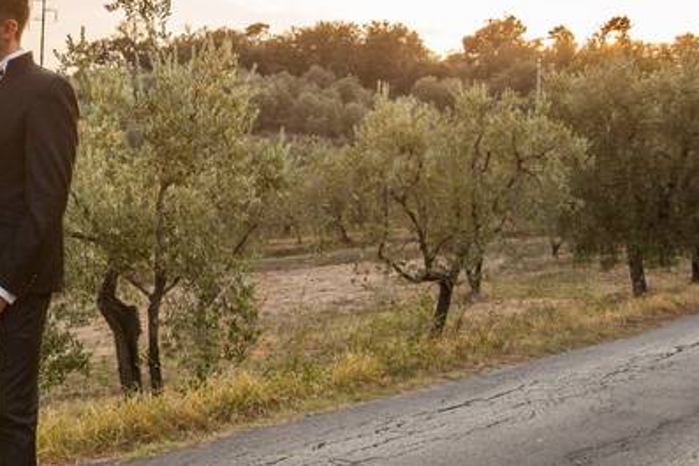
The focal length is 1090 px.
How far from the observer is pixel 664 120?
111 ft

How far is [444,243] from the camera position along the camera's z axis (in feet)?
81.3

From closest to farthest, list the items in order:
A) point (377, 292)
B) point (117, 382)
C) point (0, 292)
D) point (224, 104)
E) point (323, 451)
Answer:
point (0, 292) → point (323, 451) → point (224, 104) → point (117, 382) → point (377, 292)

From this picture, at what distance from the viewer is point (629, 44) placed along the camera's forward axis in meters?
49.5

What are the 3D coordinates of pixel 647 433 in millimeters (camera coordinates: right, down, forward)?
(2649, 1810, 10682)

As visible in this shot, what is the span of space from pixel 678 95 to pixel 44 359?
23.9 m

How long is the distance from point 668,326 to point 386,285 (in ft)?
62.1

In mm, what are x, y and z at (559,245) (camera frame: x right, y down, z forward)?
(9184, 469, 51338)

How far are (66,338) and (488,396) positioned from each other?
6.71 meters

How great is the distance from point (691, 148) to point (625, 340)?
15493 mm

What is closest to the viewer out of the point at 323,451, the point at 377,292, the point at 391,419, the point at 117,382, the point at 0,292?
the point at 0,292

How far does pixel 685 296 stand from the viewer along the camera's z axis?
29.7m

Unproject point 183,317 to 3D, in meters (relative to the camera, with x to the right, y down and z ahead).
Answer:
(-2.47, 1.26, 16.12)

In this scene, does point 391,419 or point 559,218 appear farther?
point 559,218

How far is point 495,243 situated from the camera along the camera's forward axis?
26.3 m

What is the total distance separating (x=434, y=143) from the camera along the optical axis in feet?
81.7

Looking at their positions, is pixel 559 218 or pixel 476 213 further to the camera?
pixel 559 218

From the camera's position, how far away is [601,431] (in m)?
10.6

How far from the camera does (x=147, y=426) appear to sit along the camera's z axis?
359 inches

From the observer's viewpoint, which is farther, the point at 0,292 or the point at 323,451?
the point at 323,451

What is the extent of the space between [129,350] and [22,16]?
13075mm

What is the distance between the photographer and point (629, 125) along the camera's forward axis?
33483 mm

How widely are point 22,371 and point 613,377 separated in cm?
1101
